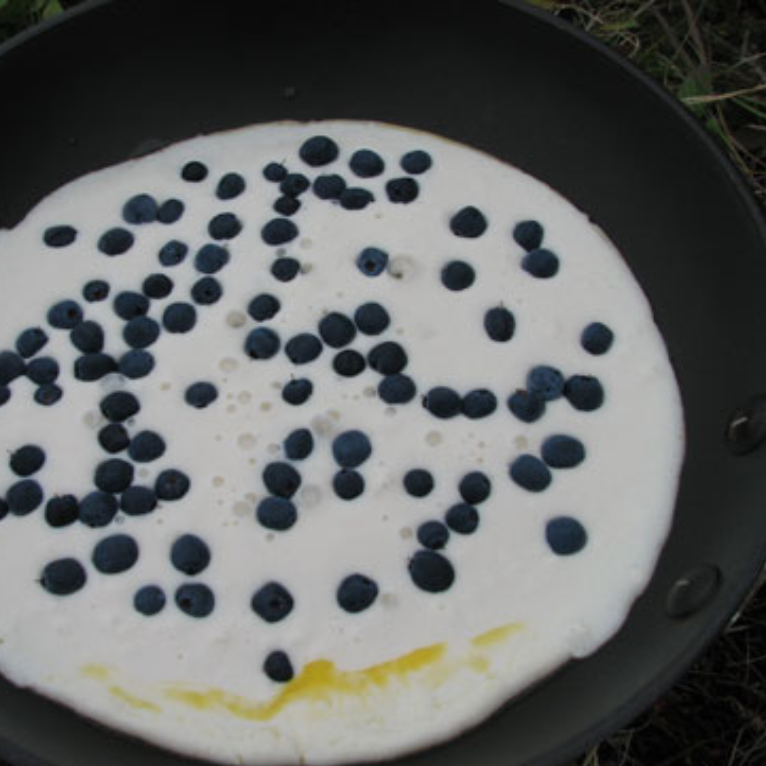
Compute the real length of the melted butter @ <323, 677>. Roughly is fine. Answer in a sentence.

I make the melted butter @ <323, 677> about 11 centimeters.

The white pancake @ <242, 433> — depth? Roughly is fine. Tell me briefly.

42 centimeters.

